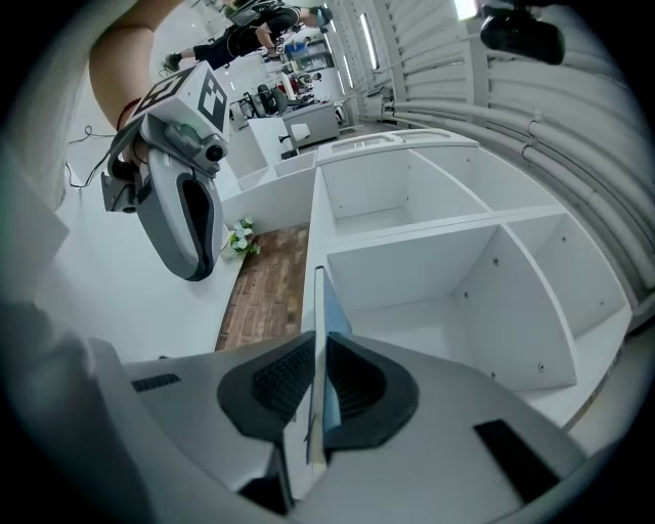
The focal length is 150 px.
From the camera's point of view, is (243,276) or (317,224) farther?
(243,276)

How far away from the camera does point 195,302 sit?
1.469 feet

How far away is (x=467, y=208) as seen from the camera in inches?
9.56

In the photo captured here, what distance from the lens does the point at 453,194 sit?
0.275m

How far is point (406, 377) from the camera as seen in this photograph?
5.2 centimetres

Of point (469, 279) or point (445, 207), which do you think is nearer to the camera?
point (469, 279)

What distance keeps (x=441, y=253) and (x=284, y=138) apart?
2.058m

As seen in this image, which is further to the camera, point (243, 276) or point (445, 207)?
point (243, 276)

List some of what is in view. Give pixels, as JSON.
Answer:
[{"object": "thin book", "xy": [335, 314]}]

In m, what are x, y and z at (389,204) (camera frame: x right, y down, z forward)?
(0.267, -0.226, 0.606)

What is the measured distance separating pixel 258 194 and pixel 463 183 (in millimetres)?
873

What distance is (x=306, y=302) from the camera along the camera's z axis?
17.6cm

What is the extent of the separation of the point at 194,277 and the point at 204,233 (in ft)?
0.139

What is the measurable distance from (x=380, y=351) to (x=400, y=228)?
0.188 m

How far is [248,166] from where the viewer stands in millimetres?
1220

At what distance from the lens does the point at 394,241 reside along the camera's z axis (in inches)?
8.04

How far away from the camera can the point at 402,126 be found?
216.6 cm

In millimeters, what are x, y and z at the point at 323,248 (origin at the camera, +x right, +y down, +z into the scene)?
(-3, -15, 232)
